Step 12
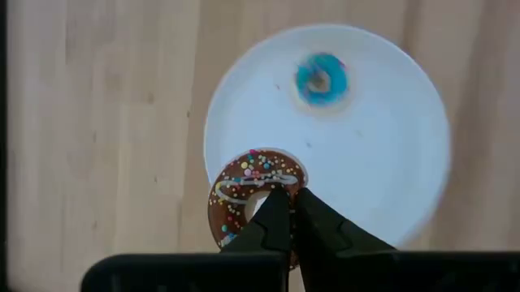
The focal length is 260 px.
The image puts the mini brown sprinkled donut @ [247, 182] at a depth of 10.7 cm.
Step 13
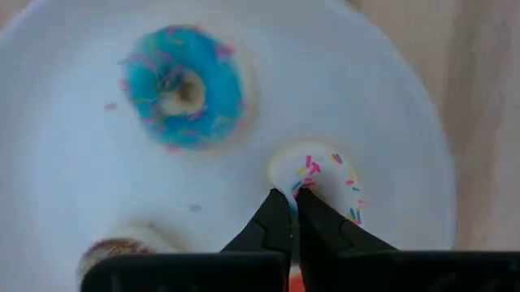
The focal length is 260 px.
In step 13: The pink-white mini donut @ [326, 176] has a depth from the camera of 11.0 cm.
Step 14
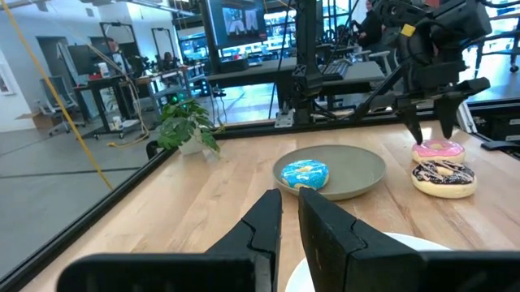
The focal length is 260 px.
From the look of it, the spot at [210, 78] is 124.1 cm from the camera.
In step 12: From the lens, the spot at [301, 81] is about 22.3 cm away.
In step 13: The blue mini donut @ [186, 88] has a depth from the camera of 10.7 cm.
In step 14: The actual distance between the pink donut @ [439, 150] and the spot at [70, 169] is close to 366.4 cm.
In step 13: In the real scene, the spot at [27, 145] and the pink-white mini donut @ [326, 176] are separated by 12.7 cm, point to point.
